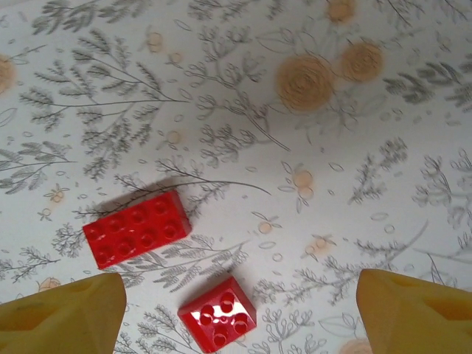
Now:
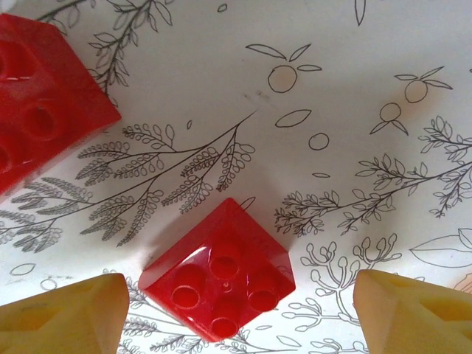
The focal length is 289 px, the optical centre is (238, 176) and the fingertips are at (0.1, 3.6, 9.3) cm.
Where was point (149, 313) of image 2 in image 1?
[174, 336]
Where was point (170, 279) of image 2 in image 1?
[198, 310]
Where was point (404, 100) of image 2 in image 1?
[316, 246]
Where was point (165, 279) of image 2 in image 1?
[195, 310]
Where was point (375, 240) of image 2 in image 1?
[300, 312]
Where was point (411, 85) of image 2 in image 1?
[318, 240]
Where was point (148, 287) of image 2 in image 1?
[184, 314]
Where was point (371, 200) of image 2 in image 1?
[299, 290]
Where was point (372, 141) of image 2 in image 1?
[301, 261]
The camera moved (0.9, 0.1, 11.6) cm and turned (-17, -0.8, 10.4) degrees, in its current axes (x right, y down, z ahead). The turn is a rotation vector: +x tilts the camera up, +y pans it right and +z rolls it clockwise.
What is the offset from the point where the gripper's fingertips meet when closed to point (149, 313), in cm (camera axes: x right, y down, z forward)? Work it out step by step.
Match in image 1: (174, 336)
Lens distortion: small
With the camera's turn undone = (174, 336) rotated by (17, 0.8, -10.4) degrees = (204, 245)
Disparity in y = 245 − 313 = -68 px
Pixels from centre = 245 − 176 = 69 px
Depth = (focal length × move down − pixels from centre × move ahead) ÷ disparity = (289 × 0.1 − 69 × 11.6) ÷ (-68) = (28.9 − 800.4) ÷ (-68) = -771.5 ÷ (-68) = 11.3 cm
Right of the camera = (x − centre x) × depth ÷ focal length = (149 − 238) × 11.3 ÷ 289 = -3.5 cm
Down from the camera = (y − centre y) × depth ÷ focal length = (313 − 176) × 11.3 ÷ 289 = 5.4 cm
From the fingertips = (right, down, depth) − fingertips = (-3.5, 5.4, 11.3) − (0.1, 3.6, 9.3) = (-3.6, 1.8, 2.0) cm
If I closed now, would that point be between the fingertips? no
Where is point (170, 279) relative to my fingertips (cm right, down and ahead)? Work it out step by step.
Match in image 1: (198, 310)
Lens distortion: small
With the camera's turn undone = (198, 310) rotated by (17, 0.8, -10.4) degrees = (221, 220)
Disparity in y = 220 − 279 = -59 px
Pixels from centre = 220 − 176 = 44 px
Depth = (focal length × move down − pixels from centre × move ahead) ÷ disparity = (289 × 0.1 − 44 × 11.6) ÷ (-59) = (28.9 − 510.4) ÷ (-59) = -481.5 ÷ (-59) = 8.2 cm
Right of the camera = (x − centre x) × depth ÷ focal length = (170 − 238) × 8.2 ÷ 289 = -1.9 cm
Down from the camera = (y − centre y) × depth ÷ focal length = (279 − 176) × 8.2 ÷ 289 = 2.9 cm
From the fingertips = (right, down, depth) − fingertips = (-1.9, 2.9, 8.2) − (0.1, 3.6, 9.3) = (-2.0, -0.7, -1.1) cm
If I closed now, would that point be between the fingertips? maybe
